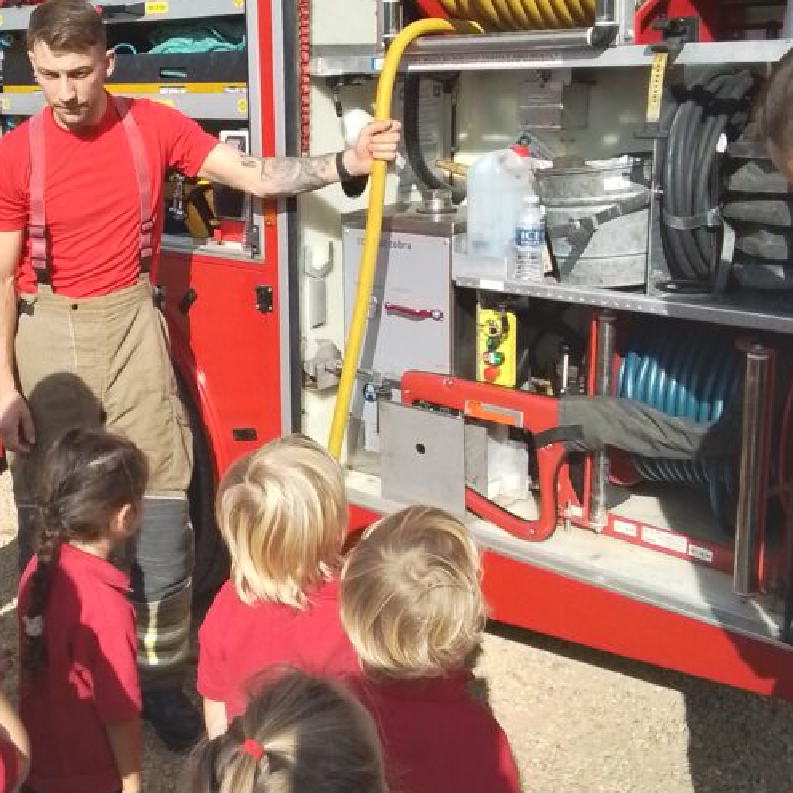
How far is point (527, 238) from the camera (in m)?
3.076
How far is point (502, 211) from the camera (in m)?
3.178
